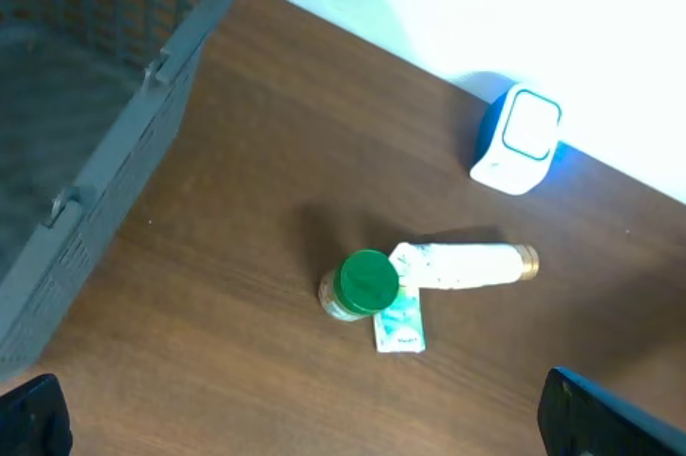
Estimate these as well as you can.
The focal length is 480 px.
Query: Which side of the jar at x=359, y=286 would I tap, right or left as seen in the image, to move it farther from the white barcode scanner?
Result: Right.
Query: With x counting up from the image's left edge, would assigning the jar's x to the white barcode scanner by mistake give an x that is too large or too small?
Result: Too small.
